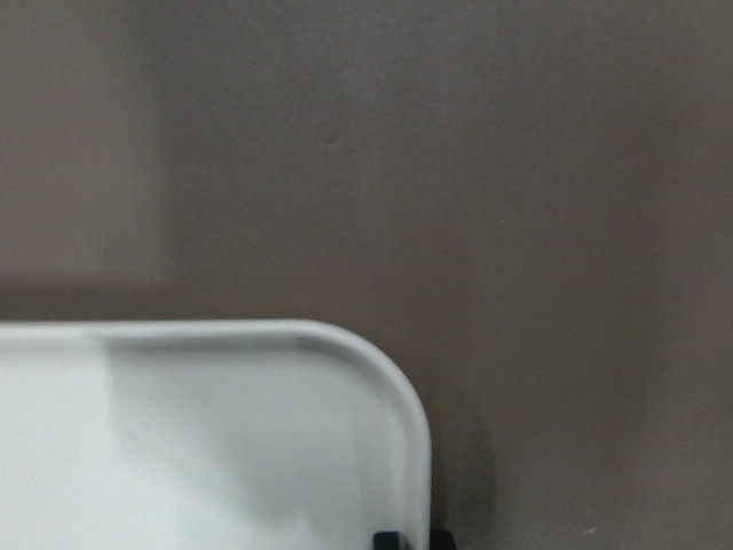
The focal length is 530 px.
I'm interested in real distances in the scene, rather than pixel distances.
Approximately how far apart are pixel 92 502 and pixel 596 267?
0.501 ft

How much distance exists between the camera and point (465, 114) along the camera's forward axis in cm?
13.4

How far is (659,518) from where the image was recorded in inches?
5.98

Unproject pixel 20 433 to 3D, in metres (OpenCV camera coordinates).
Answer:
(-0.096, 0.044, 0.146)

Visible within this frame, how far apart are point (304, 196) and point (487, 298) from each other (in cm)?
5.5

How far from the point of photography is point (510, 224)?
13.8cm

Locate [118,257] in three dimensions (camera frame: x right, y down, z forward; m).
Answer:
(-0.065, -0.004, 0.139)

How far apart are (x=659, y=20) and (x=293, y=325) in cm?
12.0

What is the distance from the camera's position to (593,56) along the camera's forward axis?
5.18 inches

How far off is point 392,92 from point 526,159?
38mm

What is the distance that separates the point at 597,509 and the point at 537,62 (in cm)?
12.4

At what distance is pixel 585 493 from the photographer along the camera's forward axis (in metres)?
0.150

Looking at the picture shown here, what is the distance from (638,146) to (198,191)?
0.113 meters

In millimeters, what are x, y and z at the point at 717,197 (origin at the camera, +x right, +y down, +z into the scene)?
(91, -20, 137)

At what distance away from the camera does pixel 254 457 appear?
0.148 meters

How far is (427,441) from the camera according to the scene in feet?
0.482

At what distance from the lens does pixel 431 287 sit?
0.141 m

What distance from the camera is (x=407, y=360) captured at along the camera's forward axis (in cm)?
14.4
